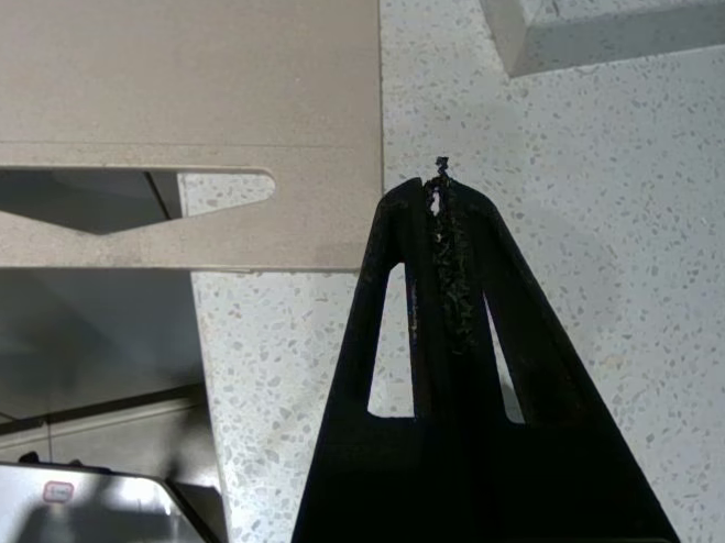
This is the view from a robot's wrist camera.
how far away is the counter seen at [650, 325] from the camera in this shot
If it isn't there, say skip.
0.31 m
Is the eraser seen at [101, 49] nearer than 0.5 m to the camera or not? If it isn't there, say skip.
skip
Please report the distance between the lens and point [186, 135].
0.32 m
